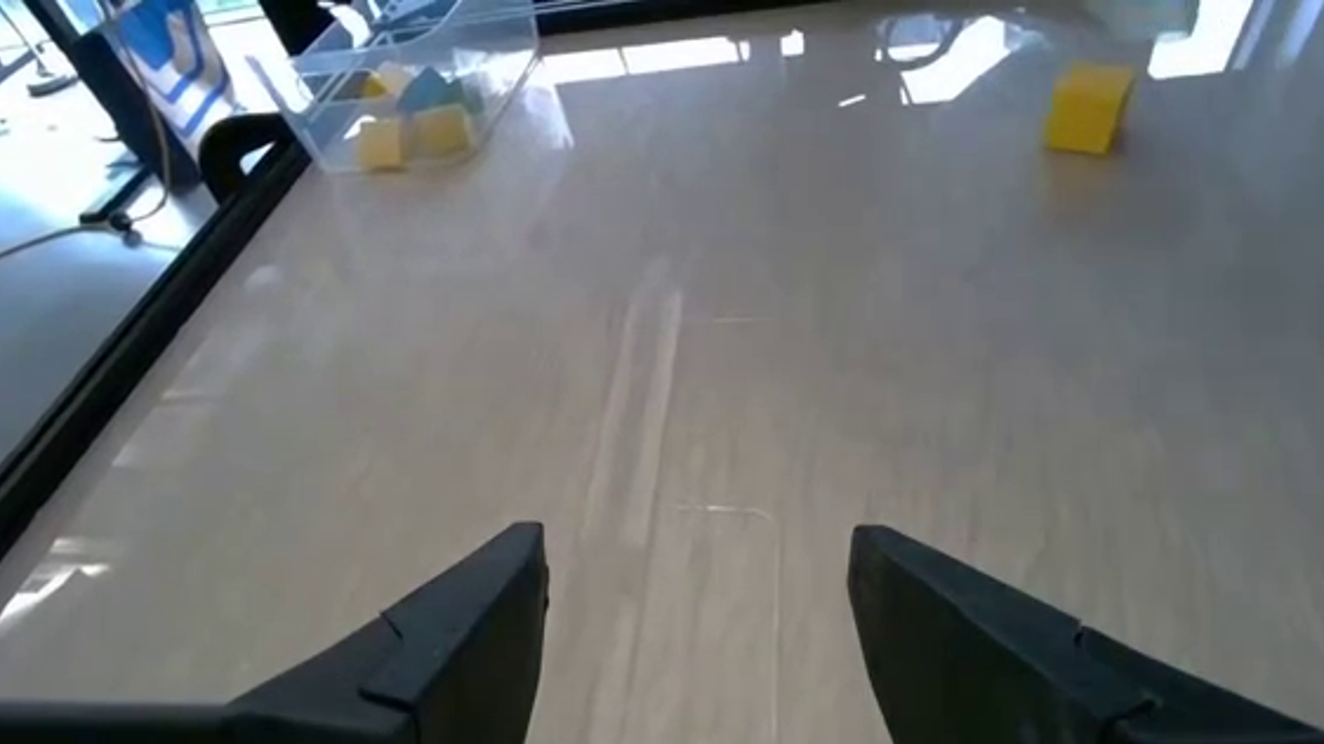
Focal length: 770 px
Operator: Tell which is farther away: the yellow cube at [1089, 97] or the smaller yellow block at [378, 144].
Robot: the smaller yellow block
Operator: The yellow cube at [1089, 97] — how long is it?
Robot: 4.1 centimeters
